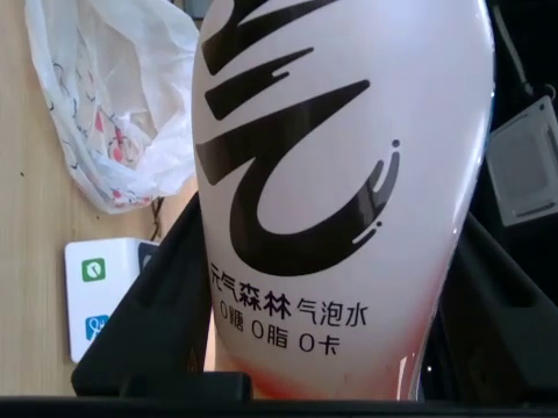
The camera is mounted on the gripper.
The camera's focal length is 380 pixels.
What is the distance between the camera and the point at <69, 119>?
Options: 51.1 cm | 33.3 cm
33.3 cm
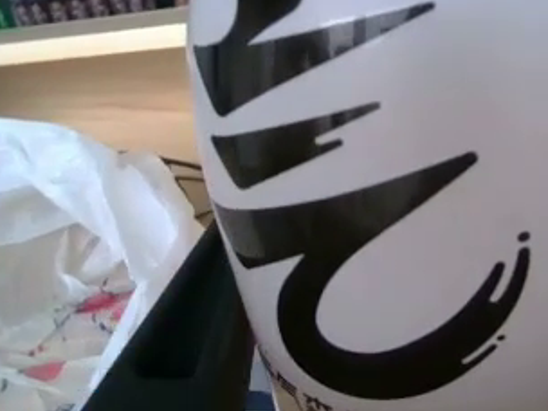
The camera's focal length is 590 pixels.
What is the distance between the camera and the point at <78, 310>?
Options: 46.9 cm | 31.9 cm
46.9 cm
